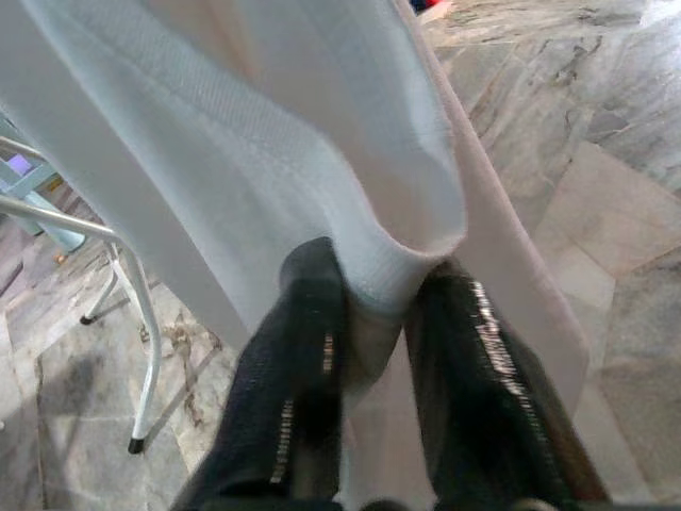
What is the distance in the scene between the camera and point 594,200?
863 millimetres

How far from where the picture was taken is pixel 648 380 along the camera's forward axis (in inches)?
25.55

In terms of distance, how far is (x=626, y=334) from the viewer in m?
0.696

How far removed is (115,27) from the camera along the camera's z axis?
7.4 centimetres

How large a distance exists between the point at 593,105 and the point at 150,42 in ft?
3.856

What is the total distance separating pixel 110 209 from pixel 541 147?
1.054 metres

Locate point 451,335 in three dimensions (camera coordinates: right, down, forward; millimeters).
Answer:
(16, 12, 63)

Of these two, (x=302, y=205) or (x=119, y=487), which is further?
(x=119, y=487)

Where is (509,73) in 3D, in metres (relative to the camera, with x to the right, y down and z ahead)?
(0.474, -0.504, 1.211)

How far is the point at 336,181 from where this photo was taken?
0.076 meters

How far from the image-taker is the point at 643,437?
0.611m

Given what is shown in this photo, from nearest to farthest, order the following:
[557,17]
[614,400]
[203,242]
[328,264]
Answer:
1. [328,264]
2. [203,242]
3. [614,400]
4. [557,17]

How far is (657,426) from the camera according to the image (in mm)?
613

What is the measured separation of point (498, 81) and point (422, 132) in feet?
4.223

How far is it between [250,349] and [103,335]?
1259 mm

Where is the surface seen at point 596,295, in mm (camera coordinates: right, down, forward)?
(446, 74, 751)

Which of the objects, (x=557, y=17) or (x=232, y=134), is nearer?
(x=232, y=134)

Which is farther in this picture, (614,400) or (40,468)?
(40,468)

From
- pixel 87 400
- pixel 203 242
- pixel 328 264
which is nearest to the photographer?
pixel 328 264

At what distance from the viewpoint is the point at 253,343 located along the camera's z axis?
64 millimetres

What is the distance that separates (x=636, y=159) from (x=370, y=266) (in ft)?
3.389

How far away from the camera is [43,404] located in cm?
107.1

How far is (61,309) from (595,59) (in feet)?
5.428
